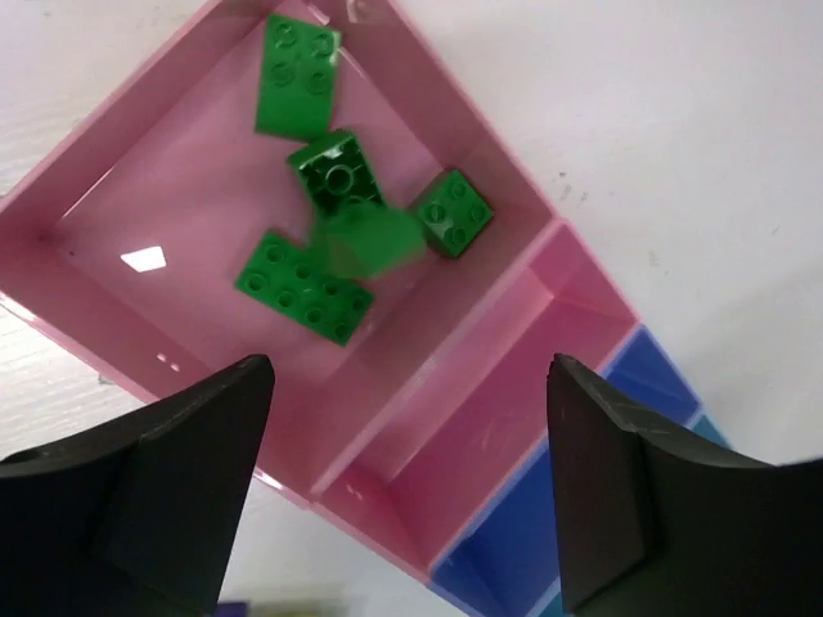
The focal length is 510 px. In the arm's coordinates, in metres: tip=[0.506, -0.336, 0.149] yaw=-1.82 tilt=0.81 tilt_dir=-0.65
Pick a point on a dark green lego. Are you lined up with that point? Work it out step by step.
Dark green lego: pixel (284, 277)
Spot straight below the gripper: (317, 314)
Gap right in the picture ≈ -0.015 m
Gap up in the picture ≈ 0.019 m
Picture right, in the arm's axes = (cos(yaw), sin(yaw)) = (cos(-1.82), sin(-1.82)) = (-0.247, -0.969)
Picture up, in the arm's axes = (-sin(yaw), cos(yaw)) = (0.969, -0.247)
Move = gap right × picture right + gap up × picture up = -0.015 × (-0.247, -0.969) + 0.019 × (0.969, -0.247) = (0.022, 0.010) m
New position = tip + move = (0.506, -0.336) + (0.022, 0.010) = (0.528, -0.326) m
Length of the move = √(0.022² + 0.010²) = 0.024 m
Lined up (within 0.02 m)? 0.024 ≥ 0.02, so no
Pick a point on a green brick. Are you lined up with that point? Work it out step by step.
Green brick: pixel (453, 212)
Spot straight below the gripper: (317, 314)
Gap right in the picture ≈ 0.067 m
Gap up in the picture ≈ 0.050 m
Picture right, in the arm's axes = (cos(yaw), sin(yaw)) = (cos(-1.82), sin(-1.82)) = (-0.247, -0.969)
Picture up, in the arm's axes = (-sin(yaw), cos(yaw)) = (0.969, -0.247)
Move = gap right × picture right + gap up × picture up = 0.067 × (-0.247, -0.969) + 0.050 × (0.969, -0.247) = (0.032, -0.077) m
New position = tip + move = (0.506, -0.336) + (0.032, -0.077) = (0.538, -0.413) m
Length of the move = √(0.032² + (-0.077)²) = 0.083 m
Lined up (within 0.02 m)? 0.083 ≥ 0.02, so no
